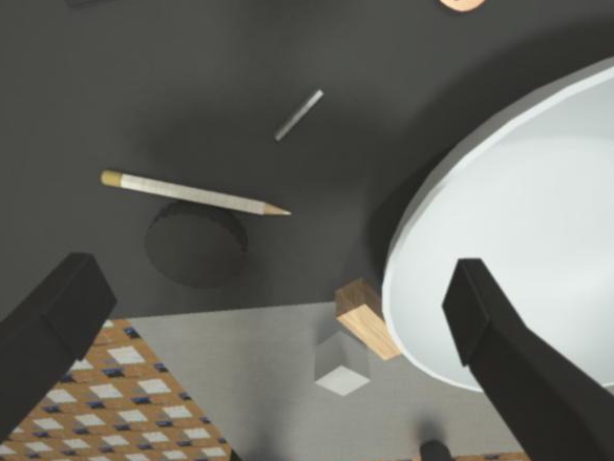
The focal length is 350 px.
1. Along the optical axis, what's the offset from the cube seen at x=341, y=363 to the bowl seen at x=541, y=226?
-4.7 centimeters.
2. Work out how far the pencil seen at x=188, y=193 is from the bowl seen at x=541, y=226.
19.1 centimeters.
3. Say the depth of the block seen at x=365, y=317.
20.9 centimeters.
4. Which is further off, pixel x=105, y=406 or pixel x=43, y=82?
Pixel x=105, y=406.
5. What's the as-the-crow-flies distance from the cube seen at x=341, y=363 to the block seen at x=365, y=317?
4.7 centimeters.
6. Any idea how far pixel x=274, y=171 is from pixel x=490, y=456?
227.9 centimeters.
